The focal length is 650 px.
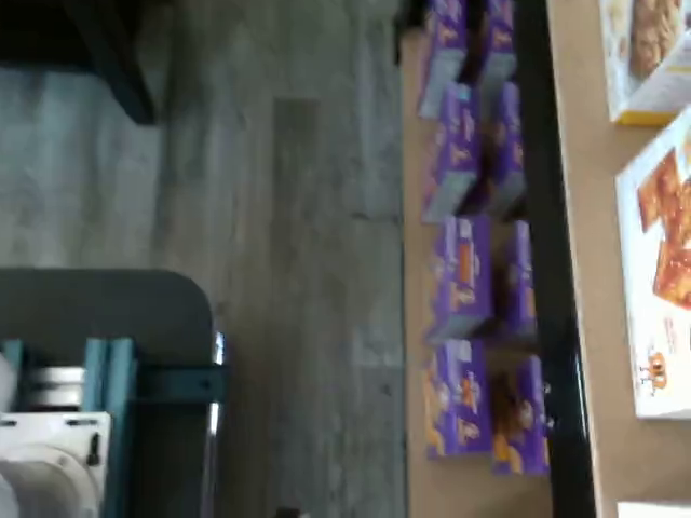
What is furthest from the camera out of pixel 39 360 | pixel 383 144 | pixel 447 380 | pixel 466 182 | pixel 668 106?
pixel 383 144

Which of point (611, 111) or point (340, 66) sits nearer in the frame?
point (611, 111)

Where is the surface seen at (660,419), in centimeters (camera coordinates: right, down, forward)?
(15.9, 7.7, 34.2)

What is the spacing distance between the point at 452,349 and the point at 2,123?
0.912 metres

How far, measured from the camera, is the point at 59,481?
0.587 m

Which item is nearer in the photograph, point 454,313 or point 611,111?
point 611,111

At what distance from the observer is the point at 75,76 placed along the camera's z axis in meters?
1.215

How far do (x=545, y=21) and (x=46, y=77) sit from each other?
104.9 centimetres

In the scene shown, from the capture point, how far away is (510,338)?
0.931 m

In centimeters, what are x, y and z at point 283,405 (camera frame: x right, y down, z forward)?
(-11.4, 21.6, 104.5)

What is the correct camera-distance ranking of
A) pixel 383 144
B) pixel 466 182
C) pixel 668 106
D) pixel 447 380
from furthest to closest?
pixel 383 144 > pixel 466 182 > pixel 447 380 > pixel 668 106

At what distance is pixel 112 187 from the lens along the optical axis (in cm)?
114.6

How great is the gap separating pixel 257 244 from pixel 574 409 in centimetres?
82.4

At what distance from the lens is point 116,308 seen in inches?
28.83

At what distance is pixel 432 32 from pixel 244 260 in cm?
47.8

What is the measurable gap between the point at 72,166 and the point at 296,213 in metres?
0.401

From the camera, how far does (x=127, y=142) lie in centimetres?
117.5

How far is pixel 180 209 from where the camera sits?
44.86 inches

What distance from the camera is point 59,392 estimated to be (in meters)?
0.680

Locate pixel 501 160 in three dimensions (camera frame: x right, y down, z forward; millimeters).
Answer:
(213, -160, 946)

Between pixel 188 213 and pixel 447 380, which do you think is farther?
pixel 188 213

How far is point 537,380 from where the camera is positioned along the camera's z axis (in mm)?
793

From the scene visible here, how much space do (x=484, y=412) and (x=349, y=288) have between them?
15.50 inches
